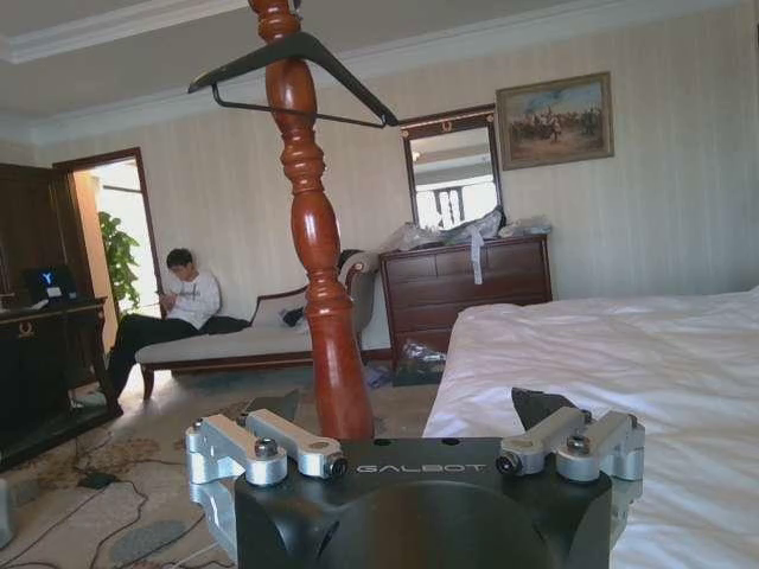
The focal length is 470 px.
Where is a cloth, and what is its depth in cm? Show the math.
Position in the image: (198, 299)
Edges: (177, 297), (219, 302)
Size in the image = sqrt((219 - 177)**2 + (302 - 297)**2) = 42 px
True size ~ 34.7 cm
Distance = focal length * true size / size in the image = 470 * 34.7 / 42 = 388.3 cm
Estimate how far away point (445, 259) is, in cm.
330.8
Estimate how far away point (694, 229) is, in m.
3.416
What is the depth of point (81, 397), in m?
3.414
